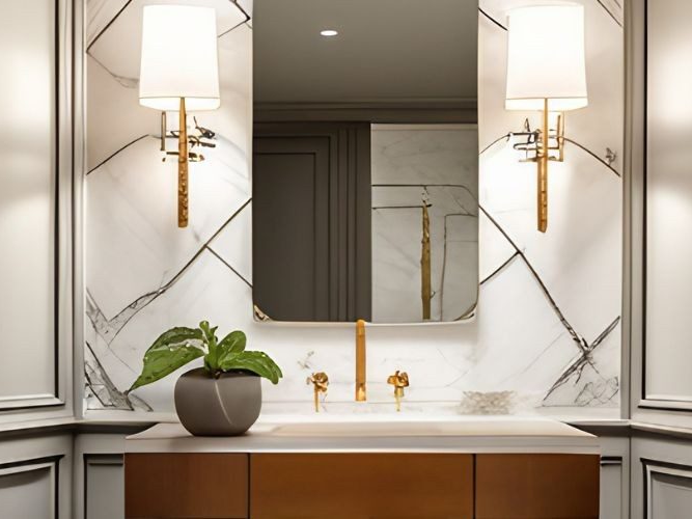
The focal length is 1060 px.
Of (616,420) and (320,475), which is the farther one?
(616,420)

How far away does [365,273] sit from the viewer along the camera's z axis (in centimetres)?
303

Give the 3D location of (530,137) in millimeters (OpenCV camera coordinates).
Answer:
(529, -349, 3025)

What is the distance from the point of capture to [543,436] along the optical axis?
2539 mm

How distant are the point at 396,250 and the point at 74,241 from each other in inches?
36.6

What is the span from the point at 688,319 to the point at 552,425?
1.47 ft

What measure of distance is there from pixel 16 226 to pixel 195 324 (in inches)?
22.8

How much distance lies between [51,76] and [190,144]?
1.42ft

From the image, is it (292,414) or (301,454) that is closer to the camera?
(301,454)

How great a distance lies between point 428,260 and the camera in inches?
119

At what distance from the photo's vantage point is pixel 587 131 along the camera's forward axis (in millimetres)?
3047

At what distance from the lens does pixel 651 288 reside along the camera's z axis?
292 cm

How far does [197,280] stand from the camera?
121 inches

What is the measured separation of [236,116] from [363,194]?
441 millimetres

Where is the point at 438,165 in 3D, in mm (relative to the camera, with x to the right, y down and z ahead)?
(266, -270, 3039)

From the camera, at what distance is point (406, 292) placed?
3.04m

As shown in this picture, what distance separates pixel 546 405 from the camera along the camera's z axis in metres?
3.03

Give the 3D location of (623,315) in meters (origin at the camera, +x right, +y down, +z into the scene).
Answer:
(0.79, 0.16, 3.01)

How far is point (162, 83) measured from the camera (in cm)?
292

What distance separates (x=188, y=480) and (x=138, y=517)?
15cm
